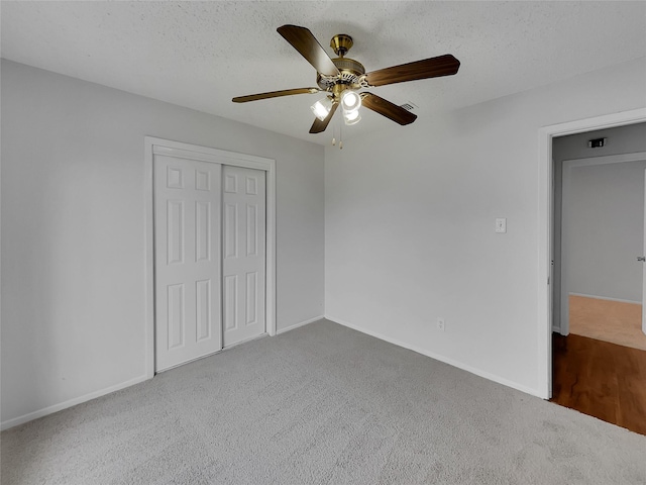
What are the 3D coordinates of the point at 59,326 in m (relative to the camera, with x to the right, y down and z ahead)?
(-1.91, 0.61, 2.04)

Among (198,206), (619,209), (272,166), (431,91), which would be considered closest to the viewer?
(431,91)

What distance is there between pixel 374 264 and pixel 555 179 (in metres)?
2.38

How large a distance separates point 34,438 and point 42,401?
0.93 feet

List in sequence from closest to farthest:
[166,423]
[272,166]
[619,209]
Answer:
1. [166,423]
2. [272,166]
3. [619,209]

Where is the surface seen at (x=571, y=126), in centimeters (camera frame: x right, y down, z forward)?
(180, -84, 203)

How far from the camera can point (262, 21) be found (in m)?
1.50

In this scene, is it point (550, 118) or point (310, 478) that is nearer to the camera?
point (310, 478)

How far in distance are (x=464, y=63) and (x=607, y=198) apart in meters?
4.84

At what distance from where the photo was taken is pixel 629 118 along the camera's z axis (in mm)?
1829

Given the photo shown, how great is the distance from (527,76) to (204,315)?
134 inches

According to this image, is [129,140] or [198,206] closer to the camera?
[129,140]

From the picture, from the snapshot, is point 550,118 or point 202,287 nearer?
point 550,118

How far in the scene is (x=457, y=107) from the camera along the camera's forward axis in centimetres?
258

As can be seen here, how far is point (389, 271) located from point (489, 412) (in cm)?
156

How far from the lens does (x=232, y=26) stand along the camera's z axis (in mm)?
1537

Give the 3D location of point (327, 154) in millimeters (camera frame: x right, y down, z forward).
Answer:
(62, -1214, 3865)

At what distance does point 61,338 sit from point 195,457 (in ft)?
4.42

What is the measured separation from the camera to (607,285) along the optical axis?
15.8 feet

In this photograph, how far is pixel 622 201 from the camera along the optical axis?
4.61 meters

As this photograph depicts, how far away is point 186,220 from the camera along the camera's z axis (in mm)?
2670

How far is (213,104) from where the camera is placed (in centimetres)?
254

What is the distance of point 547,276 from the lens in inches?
85.6
